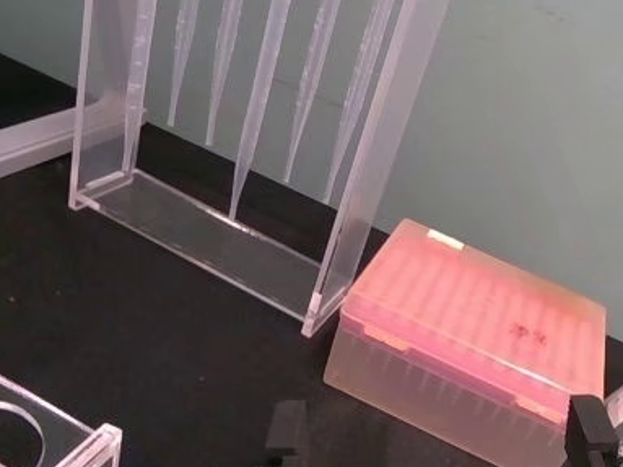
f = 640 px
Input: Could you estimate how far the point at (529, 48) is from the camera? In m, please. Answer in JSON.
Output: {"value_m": 0.606}
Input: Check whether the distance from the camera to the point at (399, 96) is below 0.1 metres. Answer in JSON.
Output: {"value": false}
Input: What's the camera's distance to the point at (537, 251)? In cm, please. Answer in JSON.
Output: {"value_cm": 69.8}
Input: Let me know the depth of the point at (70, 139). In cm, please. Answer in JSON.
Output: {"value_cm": 40.5}
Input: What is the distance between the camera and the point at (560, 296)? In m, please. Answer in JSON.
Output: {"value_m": 0.305}
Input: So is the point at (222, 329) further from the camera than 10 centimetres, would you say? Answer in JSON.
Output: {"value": true}
